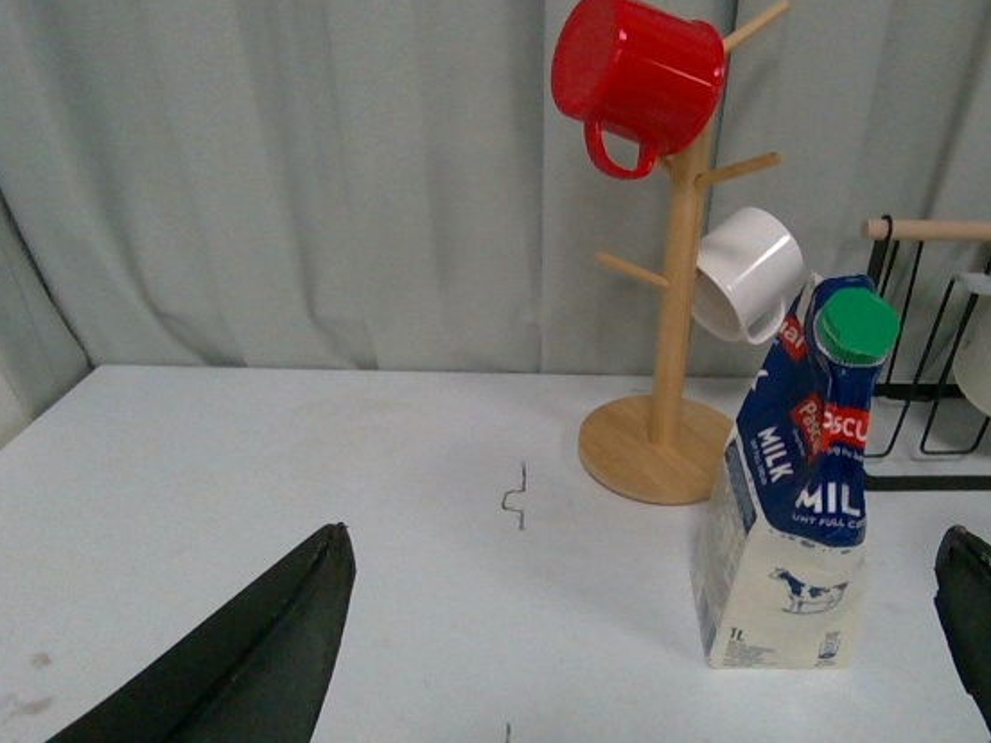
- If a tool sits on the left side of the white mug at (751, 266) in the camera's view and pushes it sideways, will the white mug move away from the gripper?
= yes
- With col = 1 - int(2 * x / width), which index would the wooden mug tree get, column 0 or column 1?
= column 0
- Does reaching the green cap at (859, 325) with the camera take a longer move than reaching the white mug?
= no
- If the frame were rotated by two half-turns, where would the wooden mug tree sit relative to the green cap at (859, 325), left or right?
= left
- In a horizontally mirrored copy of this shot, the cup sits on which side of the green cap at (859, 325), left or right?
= right
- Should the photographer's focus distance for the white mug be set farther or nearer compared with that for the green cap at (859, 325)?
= farther
